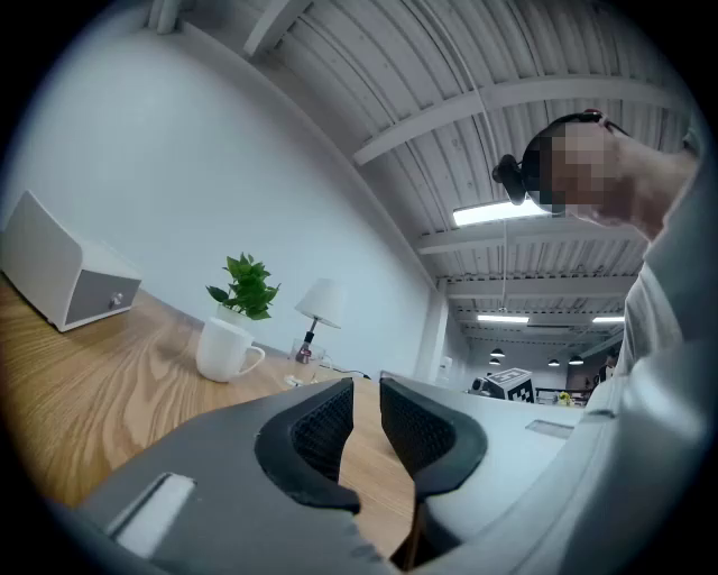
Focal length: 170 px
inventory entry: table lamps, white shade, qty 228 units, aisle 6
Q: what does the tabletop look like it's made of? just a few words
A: wood, or a wood-look finish
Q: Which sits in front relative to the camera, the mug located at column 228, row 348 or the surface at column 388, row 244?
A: The mug located at column 228, row 348.
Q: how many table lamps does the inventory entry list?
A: 228 units
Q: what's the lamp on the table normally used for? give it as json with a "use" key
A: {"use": "giving light"}
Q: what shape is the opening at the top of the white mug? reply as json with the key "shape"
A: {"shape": "round"}
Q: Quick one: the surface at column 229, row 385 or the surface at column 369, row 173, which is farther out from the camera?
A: The surface at column 369, row 173.
